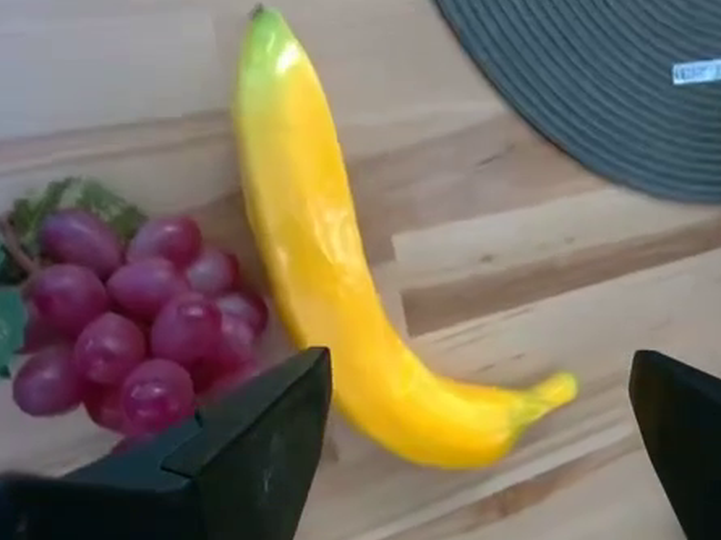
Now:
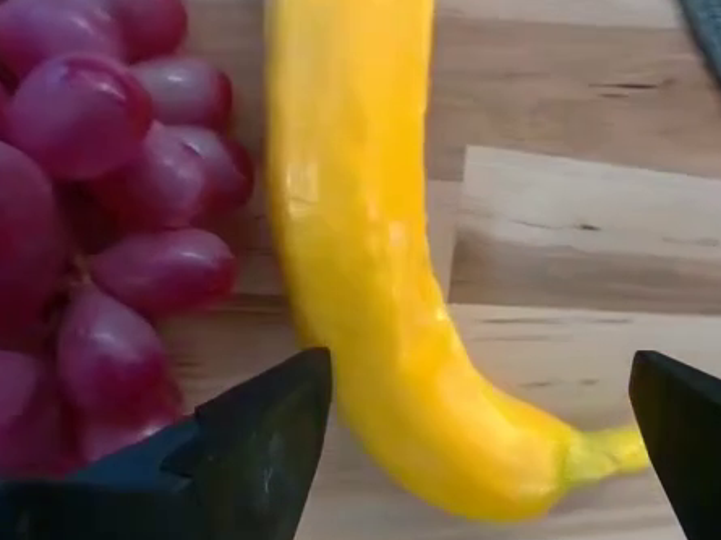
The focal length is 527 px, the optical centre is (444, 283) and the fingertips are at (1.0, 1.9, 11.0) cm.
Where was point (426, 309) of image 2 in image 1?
[395, 352]
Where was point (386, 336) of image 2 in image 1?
[374, 374]
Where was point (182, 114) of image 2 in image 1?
[215, 289]
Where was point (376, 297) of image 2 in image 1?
[360, 350]
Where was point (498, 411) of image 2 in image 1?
[460, 398]
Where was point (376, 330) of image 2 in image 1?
[366, 369]
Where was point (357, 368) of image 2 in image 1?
[356, 394]
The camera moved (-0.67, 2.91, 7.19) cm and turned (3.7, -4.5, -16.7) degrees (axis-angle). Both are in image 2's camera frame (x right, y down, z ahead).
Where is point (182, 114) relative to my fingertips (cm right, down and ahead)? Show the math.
In image 1: (215, 289)
Lens distortion: small
Corrected for the turn = (215, 289) rotated by (-3.7, 4.5, 16.7) degrees = (265, 264)
Parallax in y = 264 - 114 = 150 px
Pixels from centre = 264 - 283 = -19 px
Depth = (focal length * move down - pixels from centre * move ahead) / parallax = (527 * 2.91 - (-19) * 7.19) / 150 = (1533.57 - (-136.61)) / 150 = 1670.18 / 150 = 11.1 cm
Right of the camera = (x - centre x) * depth / focal length = (182 - 444) * 11.1 / 527 = -5.5 cm
Down from the camera = (y - centre y) * depth / focal length = (114 - 283) * 11.1 / 527 = -3.6 cm
From the fingertips = (right, down, depth) - fingertips = (-5.5, -3.6, 11.1) - (1.0, 1.9, 11.0) = (-6.5, -5.5, 0.1) cm
Between the fingers? no
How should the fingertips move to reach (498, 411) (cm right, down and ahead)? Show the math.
In image 1: (460, 398)
Lens distortion: small
Corrected for the turn = (460, 398) rotated by (-3.7, 4.5, 16.7) degrees = (462, 440)
Parallax in x = 462 - 498 = -36 px
Pixels from centre = 462 - 444 = 18 px
Depth = (focal length * move right - pixels from centre * move ahead) / parallax = (527 * (-0.67) - 18 * 7.19) / (-36) = (-353.09 - 129.42) / (-36) = -482.51 / (-36) = 13.4 cm
Right of the camera = (x - centre x) * depth / focal length = (498 - 444) * 13.4 / 527 = 1.4 cm
Down from the camera = (y - centre y) * depth / focal length = (411 - 283) * 13.4 / 527 = 3.3 cm
From the fingertips = (right, down, depth) - fingertips = (1.4, 3.3, 13.4) - (1.0, 1.9, 11.0) = (0.4, 1.4, 2.4) cm
Between the fingers? no
